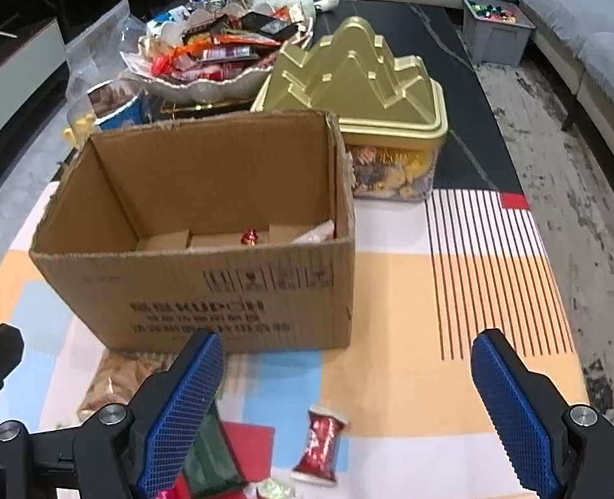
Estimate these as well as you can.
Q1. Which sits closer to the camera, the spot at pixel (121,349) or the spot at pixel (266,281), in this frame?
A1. the spot at pixel (266,281)

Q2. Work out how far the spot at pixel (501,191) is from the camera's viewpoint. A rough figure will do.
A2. 0.46 meters

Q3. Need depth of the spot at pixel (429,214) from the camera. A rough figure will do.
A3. 0.44 meters

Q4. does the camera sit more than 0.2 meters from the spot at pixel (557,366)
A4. yes

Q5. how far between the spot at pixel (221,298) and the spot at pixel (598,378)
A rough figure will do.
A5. 0.81 meters

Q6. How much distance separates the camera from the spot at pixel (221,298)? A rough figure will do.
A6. 0.27 meters

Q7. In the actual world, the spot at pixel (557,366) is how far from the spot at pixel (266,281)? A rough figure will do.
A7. 0.28 meters

